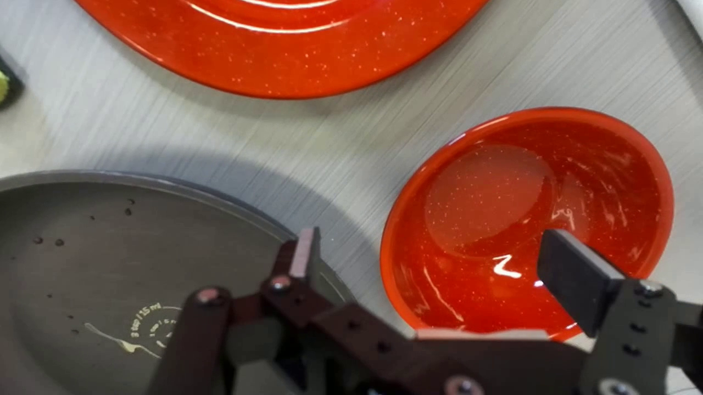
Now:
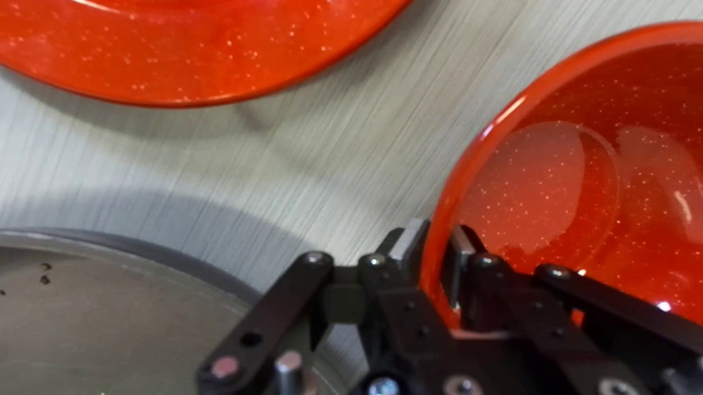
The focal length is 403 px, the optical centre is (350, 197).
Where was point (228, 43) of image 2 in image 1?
[306, 55]
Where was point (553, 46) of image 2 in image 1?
[536, 83]
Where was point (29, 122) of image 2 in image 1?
[136, 90]
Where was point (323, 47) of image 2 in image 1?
[375, 68]
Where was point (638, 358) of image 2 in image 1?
on the gripper
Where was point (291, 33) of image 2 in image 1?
[353, 54]
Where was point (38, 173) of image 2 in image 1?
[136, 129]
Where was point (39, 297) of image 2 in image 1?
[121, 224]
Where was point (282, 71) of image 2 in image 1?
[343, 81]
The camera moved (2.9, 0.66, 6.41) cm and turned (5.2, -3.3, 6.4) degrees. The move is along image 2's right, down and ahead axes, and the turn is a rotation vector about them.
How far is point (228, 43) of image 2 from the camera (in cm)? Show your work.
Match in image 1: (306, 55)
Lens distortion: small
Without the rotation = (306, 55) rotated by (-5.2, 3.3, -6.4) degrees = (317, 100)
Disparity in x = 317 - 228 = 89 px
Pixels from centre = 317 - 350 = -33 px
Depth = (focal length × move right - pixels from centre × move ahead) / disparity = (403 × 2.9 - (-33) × 6.41) / 89 = (1168.7 - (-211.53)) / 89 = 1380.23 / 89 = 15.5 cm
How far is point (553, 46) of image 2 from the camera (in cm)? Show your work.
Match in image 1: (536, 83)
Lens distortion: small
Without the rotation = (536, 83) rotated by (-5.2, 3.3, -6.4) degrees = (548, 98)
Disparity in y = 98 - 46 = 52 px
Pixels from centre = 98 - 197 = -99 px
Depth = (focal length × move down - pixels from centre × move ahead) / disparity = (403 × 0.66 - (-99) × 6.41) / 52 = (265.98 - (-634.59)) / 52 = 900.57 / 52 = 17.3 cm
